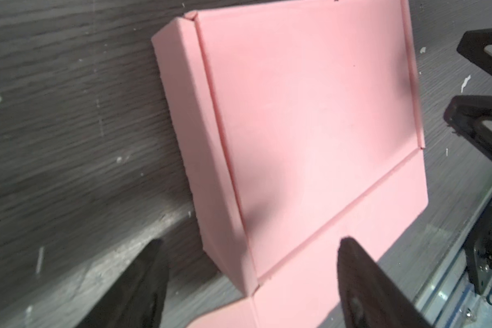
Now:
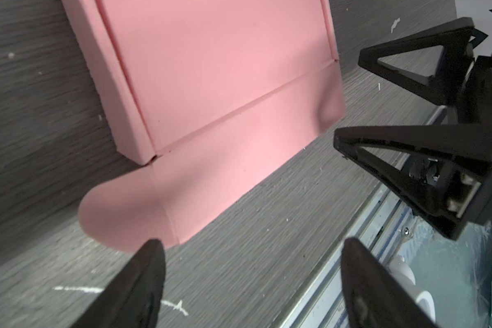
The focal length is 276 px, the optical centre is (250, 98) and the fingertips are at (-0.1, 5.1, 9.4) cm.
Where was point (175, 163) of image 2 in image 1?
[273, 289]
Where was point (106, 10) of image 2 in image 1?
[227, 139]
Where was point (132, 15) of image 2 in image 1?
[248, 139]
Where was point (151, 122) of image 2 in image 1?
[256, 248]
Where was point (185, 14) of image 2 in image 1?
[293, 128]
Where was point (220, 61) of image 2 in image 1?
[320, 170]
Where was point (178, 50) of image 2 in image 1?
[285, 167]
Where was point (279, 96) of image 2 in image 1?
[370, 198]
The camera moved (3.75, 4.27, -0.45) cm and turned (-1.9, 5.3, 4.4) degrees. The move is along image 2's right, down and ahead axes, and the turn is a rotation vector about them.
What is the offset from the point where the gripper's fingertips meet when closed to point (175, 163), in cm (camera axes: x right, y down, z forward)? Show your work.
Same point in image 1: (273, 289)
Lens distortion: small
Corrected for the turn = (273, 289) rotated by (1.9, -5.3, -4.4) degrees = (261, 273)
Shift in y = 273 - 163 = 110 px
Pixels from centre = 273 - 98 = 175 px
Depth = (focal length * move down - pixels from centre * move ahead) / shift = (276 * 4.27 - 175 * (-0.45)) / 110 = (1178.52 - (-78.75)) / 110 = 1257.27 / 110 = 11.4 cm
Right of the camera ~ -3.1 cm
Down from the camera ~ 2.5 cm
From the fingertips = (right, down, depth) - fingertips = (-3.1, 2.5, 11.4) - (-0.1, 5.1, 9.4) = (-3.0, -2.6, 2.0) cm
Is that point where the fingertips would close? no
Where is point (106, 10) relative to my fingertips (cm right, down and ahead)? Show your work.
Same point in image 1: (227, 139)
Lens distortion: small
Corrected for the turn = (227, 139) rotated by (1.9, -5.3, -4.4) degrees = (204, 133)
Shift in y = 133 - 10 = 123 px
Pixels from centre = 133 - 98 = 35 px
Depth = (focal length * move down - pixels from centre * move ahead) / shift = (276 * 4.27 - 35 * (-0.45)) / 123 = (1178.52 - (-15.75)) / 123 = 1194.27 / 123 = 9.7 cm
Right of the camera ~ -5.1 cm
Down from the camera ~ -2.9 cm
From the fingertips = (right, down, depth) - fingertips = (-5.1, -2.9, 9.7) - (-0.1, 5.1, 9.4) = (-5.0, -8.0, 0.3) cm
Is that point where the fingertips would close? no
